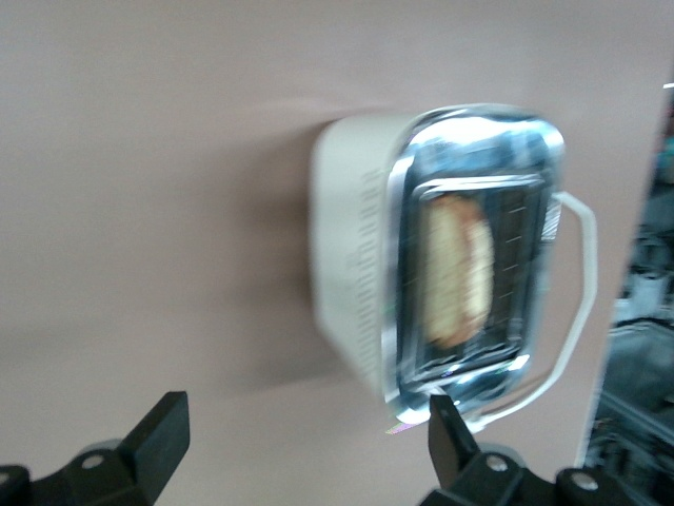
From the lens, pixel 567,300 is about 642 millimeters away.
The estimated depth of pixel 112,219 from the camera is 365 millimeters.
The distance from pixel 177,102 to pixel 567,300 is 615 millimeters.
